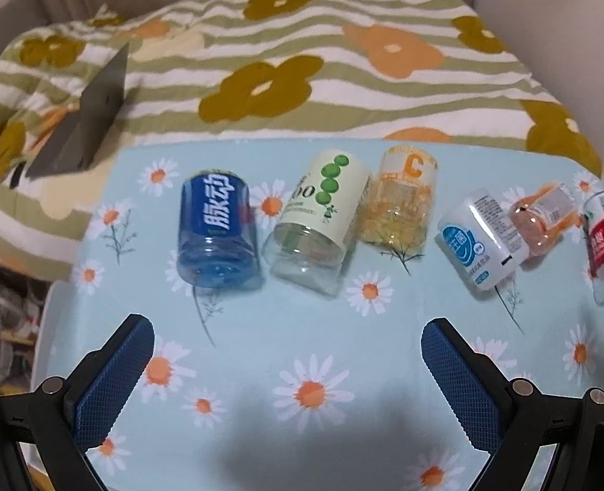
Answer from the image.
| the spot at pixel <35, 271> z distance from camera (centimetres) | 62.5 |
| farthest of the spot at pixel <48, 143> and the spot at pixel <475, 309> | spot at pixel <48, 143> |
| the spot at pixel <40, 179> ↔ the spot at pixel <35, 271> distance (centimetres) | 24.6 |
| farther target (the spot at pixel <169, 87>, the spot at pixel <390, 346>) | spot at pixel <169, 87> |
